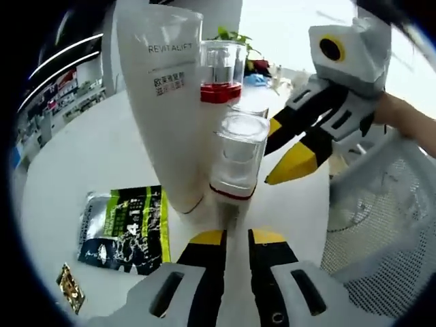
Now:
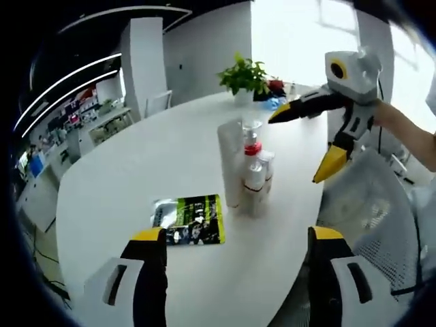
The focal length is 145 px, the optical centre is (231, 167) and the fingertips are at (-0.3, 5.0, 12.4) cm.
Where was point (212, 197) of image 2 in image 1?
[156, 189]
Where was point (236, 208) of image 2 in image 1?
[189, 215]
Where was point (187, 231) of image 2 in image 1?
[117, 247]
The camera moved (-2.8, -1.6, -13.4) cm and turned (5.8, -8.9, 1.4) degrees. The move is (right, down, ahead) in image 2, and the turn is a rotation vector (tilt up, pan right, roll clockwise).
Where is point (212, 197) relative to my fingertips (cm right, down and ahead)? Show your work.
In image 1: (156, 189)
Lens distortion: too large to triangulate
Estimated depth ≈ 32.0 cm
Right of the camera ≈ -4.4 cm
Down from the camera ≈ 6.7 cm
From the fingertips = (right, down, depth) - fingertips = (-4.4, 6.7, 32.0) - (-0.3, 5.0, 12.4) = (-4.1, 1.7, 19.6) cm
Would the fingertips close on that exact spot? no
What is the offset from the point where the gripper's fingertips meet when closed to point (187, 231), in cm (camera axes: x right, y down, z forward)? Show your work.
In image 1: (117, 247)
Lens distortion: too large to triangulate
Estimated depth ≈ 25.0 cm
Right of the camera ≈ -8.5 cm
Down from the camera ≈ 12.3 cm
From the fingertips = (right, down, depth) - fingertips = (-8.5, 12.3, 25.0) - (-0.3, 5.0, 12.4) = (-8.2, 7.3, 12.6) cm
Would the fingertips close on that exact spot? no
